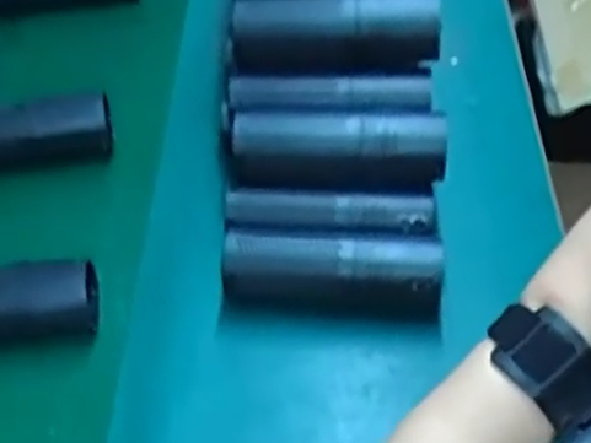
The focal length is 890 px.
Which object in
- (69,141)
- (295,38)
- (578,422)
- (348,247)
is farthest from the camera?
(69,141)

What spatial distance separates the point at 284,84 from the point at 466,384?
0.383 m

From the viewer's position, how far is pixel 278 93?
0.714 metres

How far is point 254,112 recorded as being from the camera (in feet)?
2.313

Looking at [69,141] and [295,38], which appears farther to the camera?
[69,141]

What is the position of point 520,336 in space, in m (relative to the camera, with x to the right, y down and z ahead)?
(0.099, 0.051, 0.387)

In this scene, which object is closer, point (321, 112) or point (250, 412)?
point (250, 412)

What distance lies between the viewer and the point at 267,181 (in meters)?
0.705

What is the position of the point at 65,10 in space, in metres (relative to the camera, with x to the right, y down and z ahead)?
(-0.278, -0.256, 1.110)

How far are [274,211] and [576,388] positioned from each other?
36.4 centimetres

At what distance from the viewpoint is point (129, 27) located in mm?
1137

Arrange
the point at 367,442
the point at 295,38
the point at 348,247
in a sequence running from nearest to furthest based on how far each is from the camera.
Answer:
the point at 367,442 → the point at 348,247 → the point at 295,38

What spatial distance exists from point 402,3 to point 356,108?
96mm

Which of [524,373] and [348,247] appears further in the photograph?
[348,247]

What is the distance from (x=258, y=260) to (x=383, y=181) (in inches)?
4.63

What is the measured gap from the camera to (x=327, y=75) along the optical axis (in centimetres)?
71.7

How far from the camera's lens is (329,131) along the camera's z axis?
0.689 m

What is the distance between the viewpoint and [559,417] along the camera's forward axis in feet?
1.240

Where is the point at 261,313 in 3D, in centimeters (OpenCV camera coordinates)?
(-2.6, 7.1, 68.0)

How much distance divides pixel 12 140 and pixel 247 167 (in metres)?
0.245

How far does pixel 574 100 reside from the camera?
3.717ft

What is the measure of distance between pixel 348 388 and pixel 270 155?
193 mm

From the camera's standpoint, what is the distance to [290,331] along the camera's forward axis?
679 millimetres
